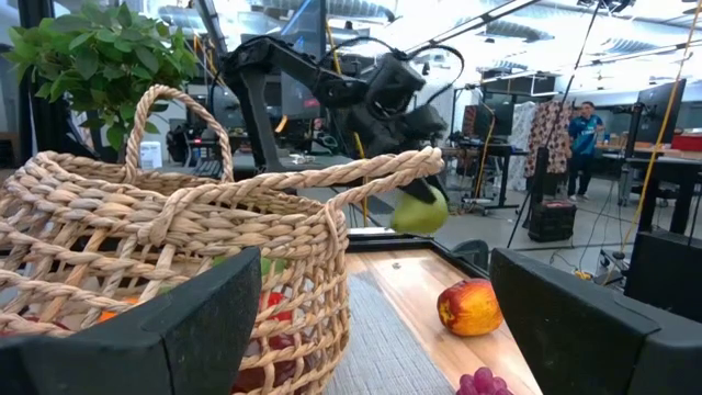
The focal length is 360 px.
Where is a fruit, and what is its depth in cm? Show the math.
Position in the image: (466, 303)
Edge pixels: (459, 282), (477, 335)
Apparent span = sqrt((477 - 459)^2 + (335 - 282)^2) = 56 px
True span ≈ 7.1 cm
Distance from the camera = focal length * true span / apparent span = 360 * 7.1 / 56 = 45.6 cm
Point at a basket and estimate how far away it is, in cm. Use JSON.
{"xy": [115, 229], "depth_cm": 18.6}
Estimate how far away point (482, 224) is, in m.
4.427
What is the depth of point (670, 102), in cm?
221.3
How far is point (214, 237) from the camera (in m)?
0.202
